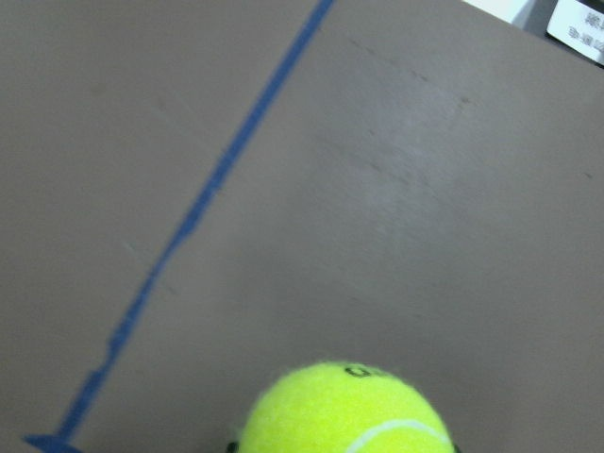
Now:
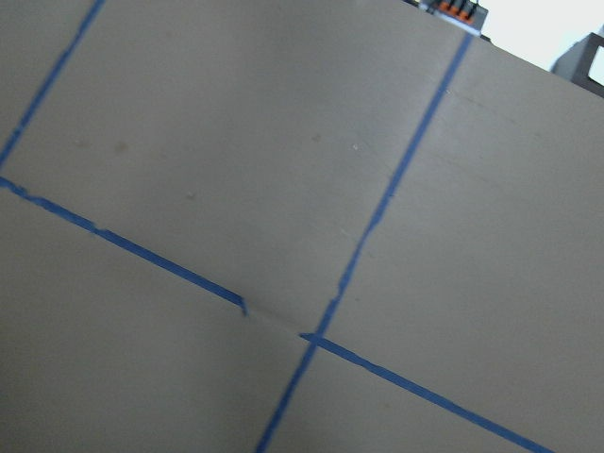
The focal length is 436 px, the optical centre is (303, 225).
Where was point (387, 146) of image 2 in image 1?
[217, 108]
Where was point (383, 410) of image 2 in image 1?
out of view
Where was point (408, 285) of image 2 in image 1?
[236, 344]
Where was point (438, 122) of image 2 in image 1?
[304, 73]
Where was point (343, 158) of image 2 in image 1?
[140, 124]
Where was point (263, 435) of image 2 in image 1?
out of view
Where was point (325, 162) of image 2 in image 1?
[108, 131]
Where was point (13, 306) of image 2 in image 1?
out of view
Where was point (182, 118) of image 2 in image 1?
out of view
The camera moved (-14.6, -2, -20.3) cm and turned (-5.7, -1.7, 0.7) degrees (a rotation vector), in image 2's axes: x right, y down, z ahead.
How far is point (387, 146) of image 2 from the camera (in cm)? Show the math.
Match in image 1: (217, 108)
Lens distortion: small
With the camera's turn undone = (217, 108) rotated by (5.7, 1.7, -0.7) degrees = (226, 62)
Shift in x = 226 - 387 = -161 px
Pixels from centre = 226 - 303 = -77 px
Depth = (focal length * move right - pixels from centre * move ahead) / shift = (436 * (-14.6) - (-77) * (-20.3)) / (-161) = (-6365.6 - 1563.1) / (-161) = -7928.7 / (-161) = 49.2 cm
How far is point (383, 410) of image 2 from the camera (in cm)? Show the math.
Match in image 1: out of view, so can't triangulate
Depth: about 45.8 cm
